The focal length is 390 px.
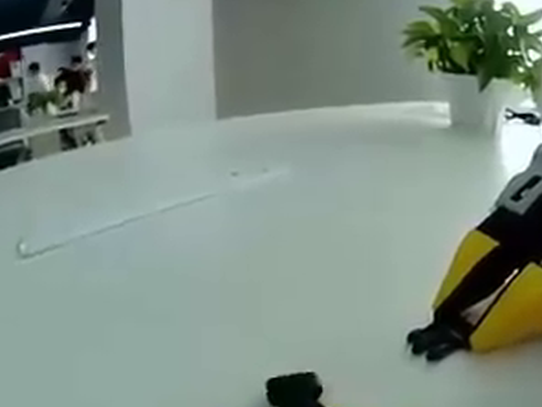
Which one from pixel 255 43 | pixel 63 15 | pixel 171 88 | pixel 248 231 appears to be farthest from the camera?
pixel 63 15

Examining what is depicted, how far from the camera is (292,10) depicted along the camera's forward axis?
101.43 inches

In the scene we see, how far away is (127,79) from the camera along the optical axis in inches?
86.84

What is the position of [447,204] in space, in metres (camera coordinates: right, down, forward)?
(0.163, -0.001, 0.331)

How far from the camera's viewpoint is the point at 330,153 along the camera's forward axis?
0.548 m

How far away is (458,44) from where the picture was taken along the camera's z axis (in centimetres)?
68.9

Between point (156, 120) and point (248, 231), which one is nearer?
point (248, 231)

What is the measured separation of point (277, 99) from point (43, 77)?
154.50 inches

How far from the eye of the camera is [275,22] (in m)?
2.718

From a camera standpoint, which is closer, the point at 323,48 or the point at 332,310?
the point at 332,310

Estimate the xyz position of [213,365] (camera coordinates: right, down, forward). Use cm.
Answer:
(-2.6, 7.0, 15.6)

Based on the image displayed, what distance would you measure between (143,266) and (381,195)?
22.9cm

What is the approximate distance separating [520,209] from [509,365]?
0.085m

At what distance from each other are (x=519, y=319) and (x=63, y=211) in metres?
0.410

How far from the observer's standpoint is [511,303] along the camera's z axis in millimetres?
141

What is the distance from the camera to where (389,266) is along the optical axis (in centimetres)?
23.0

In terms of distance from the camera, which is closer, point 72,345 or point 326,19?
point 72,345

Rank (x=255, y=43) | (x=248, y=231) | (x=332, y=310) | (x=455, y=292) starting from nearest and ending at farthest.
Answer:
(x=455, y=292) → (x=332, y=310) → (x=248, y=231) → (x=255, y=43)

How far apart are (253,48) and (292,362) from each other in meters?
3.083

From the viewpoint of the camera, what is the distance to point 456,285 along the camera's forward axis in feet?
0.555

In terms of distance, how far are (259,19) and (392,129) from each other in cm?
245.6

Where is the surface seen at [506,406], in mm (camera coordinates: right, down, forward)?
(93, 78, 116)

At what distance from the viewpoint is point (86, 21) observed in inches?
182.62
